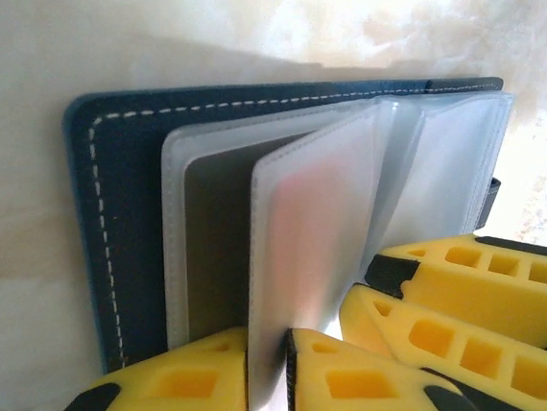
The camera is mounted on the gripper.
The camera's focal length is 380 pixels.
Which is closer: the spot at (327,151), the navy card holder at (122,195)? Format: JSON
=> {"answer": "navy card holder at (122,195)"}
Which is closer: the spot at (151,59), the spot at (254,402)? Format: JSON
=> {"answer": "spot at (151,59)"}
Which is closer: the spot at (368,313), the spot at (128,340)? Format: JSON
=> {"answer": "spot at (128,340)"}
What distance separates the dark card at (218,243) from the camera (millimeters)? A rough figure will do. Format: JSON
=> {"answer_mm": 77}
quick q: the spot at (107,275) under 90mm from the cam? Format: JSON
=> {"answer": true}
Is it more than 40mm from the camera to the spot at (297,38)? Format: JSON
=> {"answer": true}
